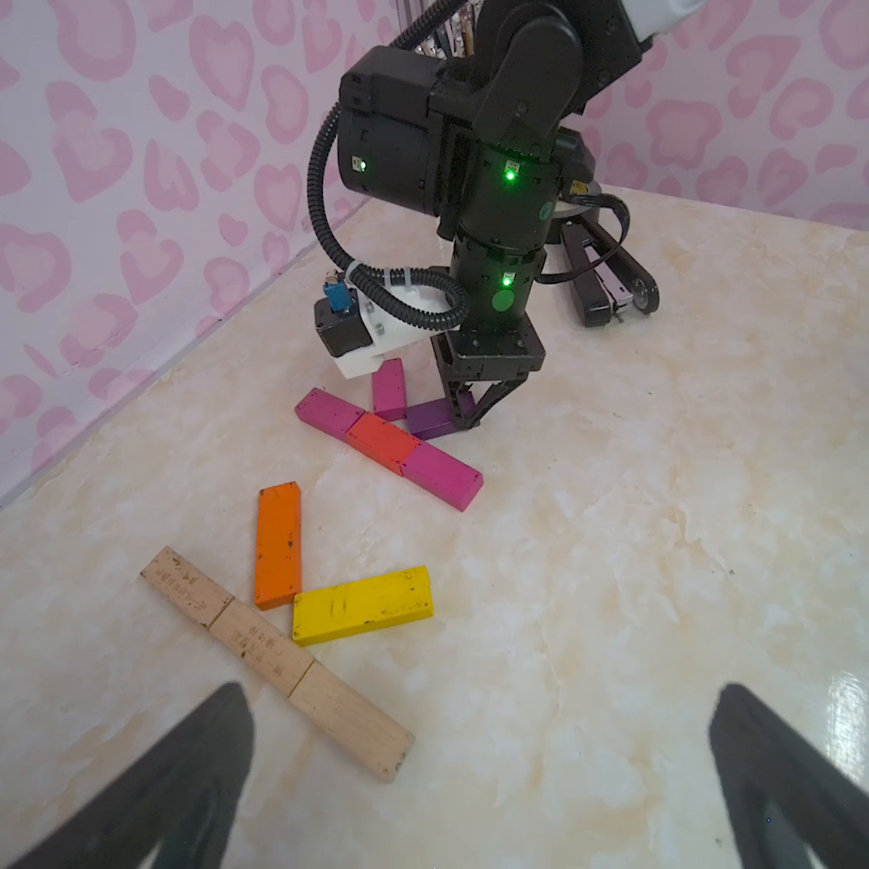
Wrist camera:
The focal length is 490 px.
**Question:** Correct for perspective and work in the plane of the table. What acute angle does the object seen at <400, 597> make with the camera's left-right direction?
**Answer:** 7 deg

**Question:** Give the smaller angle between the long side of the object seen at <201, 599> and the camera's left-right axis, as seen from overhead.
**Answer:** 35 deg

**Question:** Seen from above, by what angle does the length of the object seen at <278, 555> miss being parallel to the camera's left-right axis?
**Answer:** 81 deg

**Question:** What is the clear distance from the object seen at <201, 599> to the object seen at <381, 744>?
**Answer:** 8 cm

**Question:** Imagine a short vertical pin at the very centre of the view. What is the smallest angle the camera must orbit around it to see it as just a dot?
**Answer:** 40 deg

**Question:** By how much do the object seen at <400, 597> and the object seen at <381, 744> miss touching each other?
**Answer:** 2 cm

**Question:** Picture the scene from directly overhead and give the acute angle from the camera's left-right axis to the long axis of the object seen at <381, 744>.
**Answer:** 35 deg

